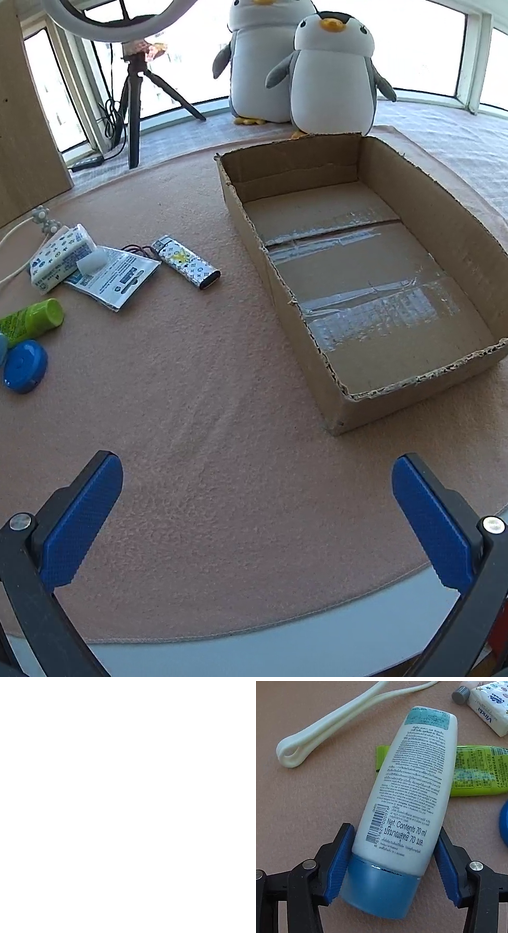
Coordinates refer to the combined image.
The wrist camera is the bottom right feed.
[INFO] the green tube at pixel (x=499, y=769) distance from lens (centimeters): 13.6
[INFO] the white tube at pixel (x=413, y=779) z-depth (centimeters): 10.6
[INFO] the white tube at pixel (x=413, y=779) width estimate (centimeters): 4.5
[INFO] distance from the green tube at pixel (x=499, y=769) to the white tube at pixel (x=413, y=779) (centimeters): 8.1
